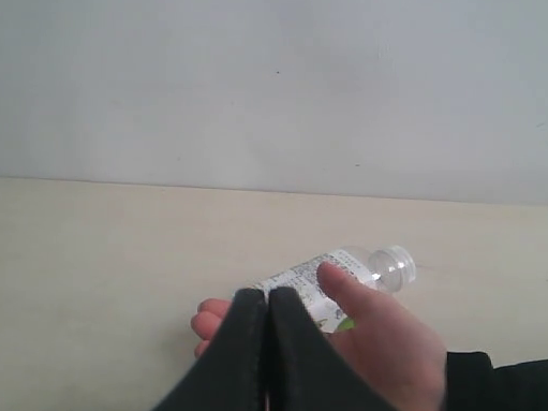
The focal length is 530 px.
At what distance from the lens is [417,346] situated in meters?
0.270

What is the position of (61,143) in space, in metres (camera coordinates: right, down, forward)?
(-0.316, -0.093, 0.780)

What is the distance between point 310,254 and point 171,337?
177mm

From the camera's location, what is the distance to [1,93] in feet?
2.493

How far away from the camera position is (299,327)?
0.318 ft

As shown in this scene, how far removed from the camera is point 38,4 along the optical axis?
66.6cm

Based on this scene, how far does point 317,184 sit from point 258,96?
14.1 cm

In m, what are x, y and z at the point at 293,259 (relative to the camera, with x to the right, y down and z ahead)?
(0.021, 0.058, 0.577)

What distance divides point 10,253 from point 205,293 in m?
0.267

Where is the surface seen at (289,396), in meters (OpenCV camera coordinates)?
(0.002, 0.027, 0.078)

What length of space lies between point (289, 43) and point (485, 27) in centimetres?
20.9

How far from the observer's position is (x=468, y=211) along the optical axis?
63.3 centimetres

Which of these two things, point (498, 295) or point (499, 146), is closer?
point (498, 295)

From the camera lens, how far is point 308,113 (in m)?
0.648

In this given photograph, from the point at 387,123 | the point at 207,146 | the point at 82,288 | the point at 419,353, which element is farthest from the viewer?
the point at 207,146

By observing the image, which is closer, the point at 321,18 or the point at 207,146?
the point at 321,18

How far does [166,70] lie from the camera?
668mm

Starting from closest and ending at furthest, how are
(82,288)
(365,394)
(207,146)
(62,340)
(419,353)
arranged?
1. (365,394)
2. (419,353)
3. (62,340)
4. (82,288)
5. (207,146)

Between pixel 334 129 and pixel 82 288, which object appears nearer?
pixel 82 288

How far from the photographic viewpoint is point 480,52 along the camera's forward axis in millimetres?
559

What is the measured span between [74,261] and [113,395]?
22.0cm

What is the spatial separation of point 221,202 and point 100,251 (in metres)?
0.168

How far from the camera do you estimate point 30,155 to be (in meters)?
0.810
